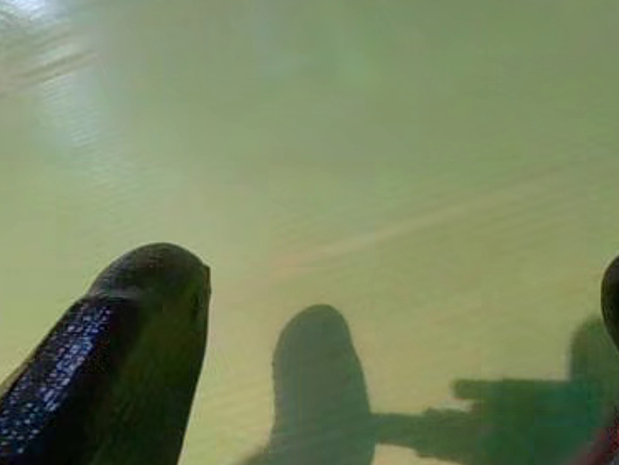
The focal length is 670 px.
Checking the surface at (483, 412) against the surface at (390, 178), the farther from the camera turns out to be the surface at (390, 178).
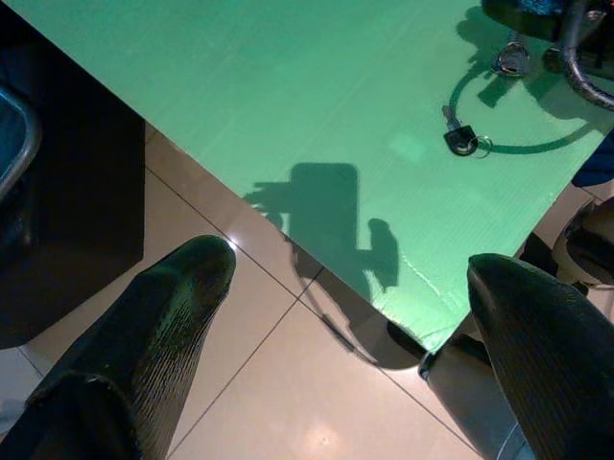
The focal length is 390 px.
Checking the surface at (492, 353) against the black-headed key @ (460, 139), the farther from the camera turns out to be the black-headed key @ (460, 139).
